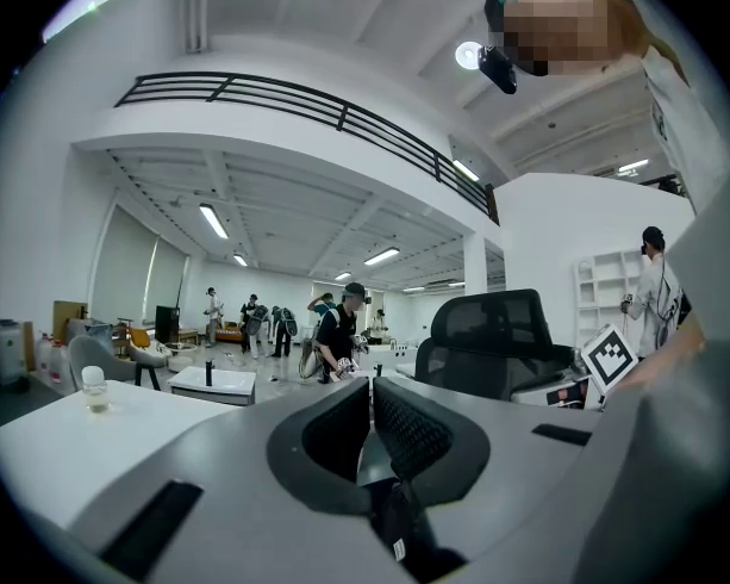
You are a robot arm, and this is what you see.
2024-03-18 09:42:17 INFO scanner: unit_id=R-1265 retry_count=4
Pixel (482, 320): more than 0.9 meters from the lens or not?
=> No.
the chair at (486, 333) further from lens than pixel (438, 221)
=> No.
How far does pixel (499, 263) lie from the point of view of this shot? Answer in meters.
=> 3.86 meters.
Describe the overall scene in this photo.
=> A wide fisheye view shows a bright, white indoor workspace with an upper level edged by a dark railing. Several people stand around the room, some wearing headgear or carrying equipment on their backs. Tables, chairs and shelves are spread around, and part of the gripper fills the foreground.
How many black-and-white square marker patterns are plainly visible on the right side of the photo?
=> One.
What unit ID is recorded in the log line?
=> The unit ID recorded is R-1265.
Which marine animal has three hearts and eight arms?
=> The octopus.
Give me the range from the camera to pixel (478, 155). Answer in meters.
=> 3.28 meters.
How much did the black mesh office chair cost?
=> Can't tell from the photo.
